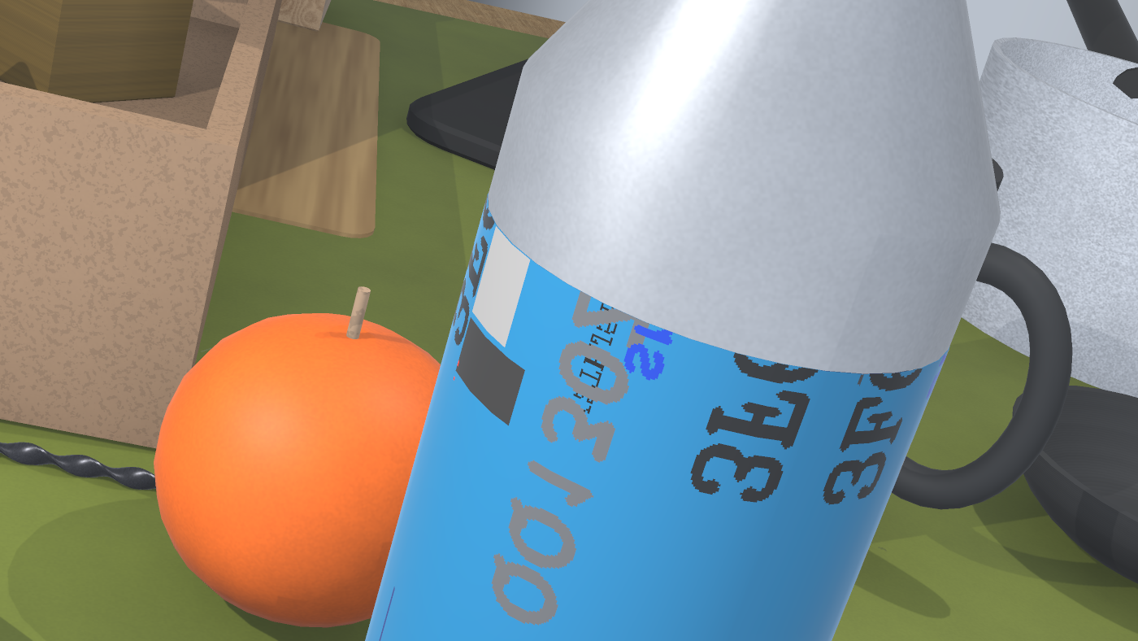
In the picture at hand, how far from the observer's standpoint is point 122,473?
0.354 meters

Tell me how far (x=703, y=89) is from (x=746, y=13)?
1.1 centimetres

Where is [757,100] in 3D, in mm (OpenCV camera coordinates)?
(23, -27, 199)

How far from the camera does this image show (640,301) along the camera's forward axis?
8.06 inches

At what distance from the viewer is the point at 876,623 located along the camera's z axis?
393 mm

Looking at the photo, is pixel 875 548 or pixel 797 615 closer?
pixel 797 615

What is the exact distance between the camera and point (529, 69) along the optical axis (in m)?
0.222

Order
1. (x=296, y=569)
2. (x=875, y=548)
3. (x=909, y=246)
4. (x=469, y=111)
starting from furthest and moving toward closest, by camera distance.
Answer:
(x=469, y=111), (x=875, y=548), (x=296, y=569), (x=909, y=246)

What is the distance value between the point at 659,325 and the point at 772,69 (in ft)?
0.114

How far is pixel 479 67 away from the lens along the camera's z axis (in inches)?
30.63

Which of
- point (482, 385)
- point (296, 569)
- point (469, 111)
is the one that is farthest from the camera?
point (469, 111)

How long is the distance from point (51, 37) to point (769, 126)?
401 mm

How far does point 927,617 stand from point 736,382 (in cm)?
21.9

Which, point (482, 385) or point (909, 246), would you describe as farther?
point (482, 385)

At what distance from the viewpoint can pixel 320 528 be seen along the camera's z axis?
29.6 centimetres

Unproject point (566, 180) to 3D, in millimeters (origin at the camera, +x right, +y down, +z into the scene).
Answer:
(0, -18, 208)

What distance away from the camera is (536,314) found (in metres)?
0.214

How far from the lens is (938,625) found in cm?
40.1

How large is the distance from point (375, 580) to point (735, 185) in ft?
0.452

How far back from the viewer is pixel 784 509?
21.5cm

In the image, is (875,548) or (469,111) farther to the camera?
(469,111)

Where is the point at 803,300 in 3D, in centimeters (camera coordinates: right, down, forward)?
(2.9, -0.2, 20.2)
